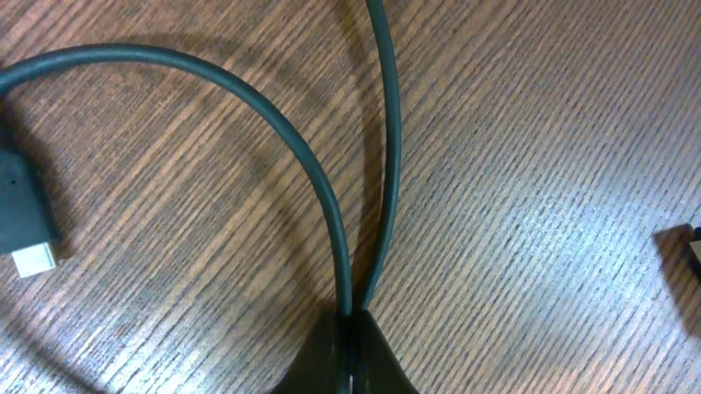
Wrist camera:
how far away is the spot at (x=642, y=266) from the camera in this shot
Around 11.4 cm.
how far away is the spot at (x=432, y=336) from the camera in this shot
Around 10.4 cm.
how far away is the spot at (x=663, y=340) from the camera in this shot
Around 11.4 cm.
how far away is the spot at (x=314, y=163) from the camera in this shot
Around 9.4 cm.
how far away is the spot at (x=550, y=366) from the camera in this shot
Around 10.8 cm.
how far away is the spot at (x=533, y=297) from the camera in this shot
Around 10.8 cm.
